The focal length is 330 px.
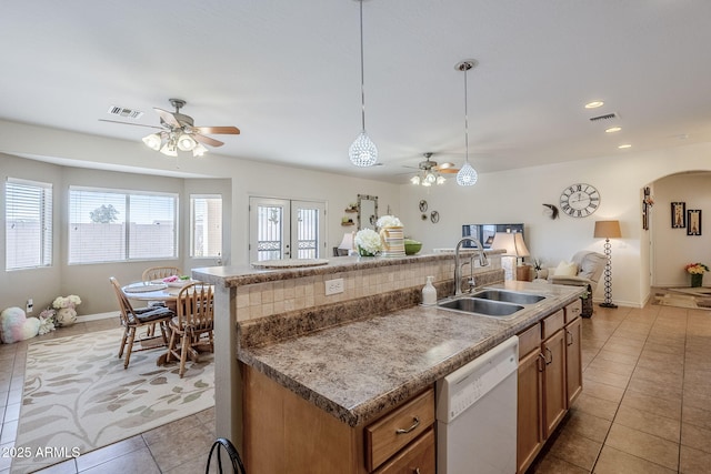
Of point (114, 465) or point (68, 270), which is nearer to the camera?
point (114, 465)

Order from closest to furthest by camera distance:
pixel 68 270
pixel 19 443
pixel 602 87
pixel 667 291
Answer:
pixel 19 443 → pixel 602 87 → pixel 68 270 → pixel 667 291

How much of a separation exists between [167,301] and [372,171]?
4773 mm

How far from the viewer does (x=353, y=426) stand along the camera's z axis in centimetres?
84

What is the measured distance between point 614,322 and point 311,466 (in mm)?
5376

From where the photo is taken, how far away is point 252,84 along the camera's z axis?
2.97 m

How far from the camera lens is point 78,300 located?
16.1 ft

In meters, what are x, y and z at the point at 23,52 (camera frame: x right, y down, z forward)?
(-2.42, -1.35, 2.41)

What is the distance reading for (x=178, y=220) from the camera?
236 inches

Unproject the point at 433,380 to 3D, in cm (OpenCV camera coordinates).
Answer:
(25, 46, 106)

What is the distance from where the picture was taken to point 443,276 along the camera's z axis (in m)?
2.29

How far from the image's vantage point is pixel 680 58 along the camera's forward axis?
252cm

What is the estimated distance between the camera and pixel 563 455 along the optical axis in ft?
6.51

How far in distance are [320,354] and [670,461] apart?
2.28 m

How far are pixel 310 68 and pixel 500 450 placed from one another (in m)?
2.79

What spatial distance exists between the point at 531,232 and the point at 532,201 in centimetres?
62

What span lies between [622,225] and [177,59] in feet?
22.2

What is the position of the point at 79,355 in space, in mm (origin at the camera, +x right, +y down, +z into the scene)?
(-3039, 1309, 3633)

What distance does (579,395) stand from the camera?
8.31ft

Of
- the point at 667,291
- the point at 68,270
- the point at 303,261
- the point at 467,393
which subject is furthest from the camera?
the point at 667,291

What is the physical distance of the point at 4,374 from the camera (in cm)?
316

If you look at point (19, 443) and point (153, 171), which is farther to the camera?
point (153, 171)

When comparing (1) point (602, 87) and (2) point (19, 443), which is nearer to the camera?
(2) point (19, 443)
